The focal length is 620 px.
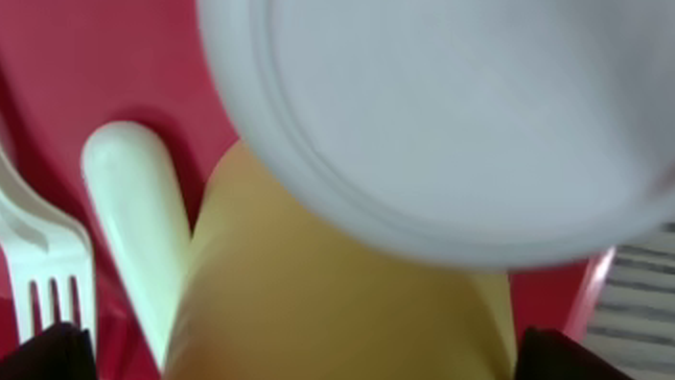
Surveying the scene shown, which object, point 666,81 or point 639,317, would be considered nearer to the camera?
point 666,81

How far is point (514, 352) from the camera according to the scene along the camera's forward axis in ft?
0.349

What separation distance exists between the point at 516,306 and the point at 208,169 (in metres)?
0.088

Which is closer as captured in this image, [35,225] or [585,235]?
[585,235]

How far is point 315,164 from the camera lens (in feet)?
0.200

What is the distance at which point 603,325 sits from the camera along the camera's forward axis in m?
0.180

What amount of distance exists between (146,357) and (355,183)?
14.3cm

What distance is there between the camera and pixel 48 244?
168 mm

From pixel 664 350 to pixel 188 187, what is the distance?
139mm

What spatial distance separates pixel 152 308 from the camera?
0.167 meters

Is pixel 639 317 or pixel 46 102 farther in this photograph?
pixel 639 317

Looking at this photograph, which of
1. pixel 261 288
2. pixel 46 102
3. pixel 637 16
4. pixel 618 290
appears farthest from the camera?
pixel 618 290

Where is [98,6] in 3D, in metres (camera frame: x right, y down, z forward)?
(-0.056, -0.043, 0.140)

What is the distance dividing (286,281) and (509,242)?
0.115 ft

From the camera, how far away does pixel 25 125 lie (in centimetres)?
15.6

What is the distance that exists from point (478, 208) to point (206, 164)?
0.354ft

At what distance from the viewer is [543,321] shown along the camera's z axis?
0.163 m

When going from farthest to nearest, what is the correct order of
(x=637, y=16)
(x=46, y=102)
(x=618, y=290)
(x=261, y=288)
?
(x=618, y=290)
(x=46, y=102)
(x=261, y=288)
(x=637, y=16)

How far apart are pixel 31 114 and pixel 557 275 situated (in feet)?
0.455

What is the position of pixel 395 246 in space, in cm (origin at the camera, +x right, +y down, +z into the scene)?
(0.6, 0.6, 6.6)

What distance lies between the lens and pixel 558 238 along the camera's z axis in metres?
0.064

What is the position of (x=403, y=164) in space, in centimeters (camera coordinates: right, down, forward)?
(0.6, -0.3, 6.1)

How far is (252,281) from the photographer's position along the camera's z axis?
0.299ft
